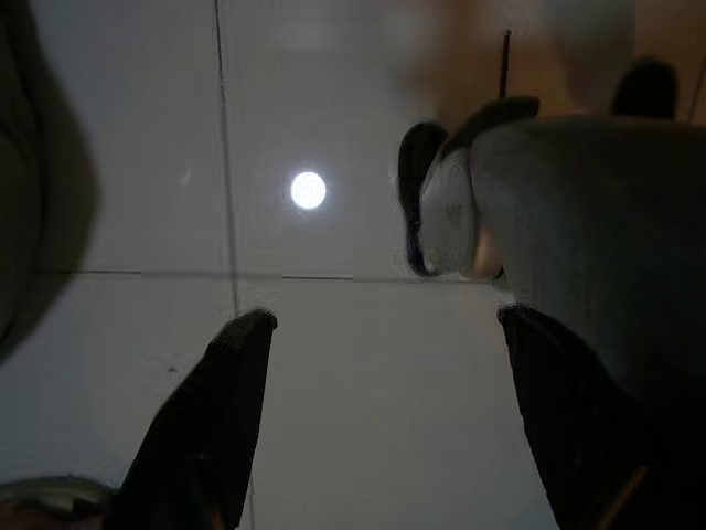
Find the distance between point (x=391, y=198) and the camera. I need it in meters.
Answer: 0.573
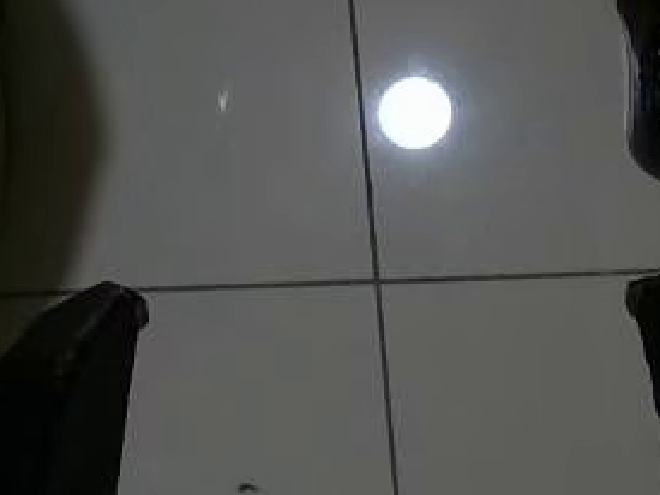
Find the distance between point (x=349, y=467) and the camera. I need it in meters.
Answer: 0.685
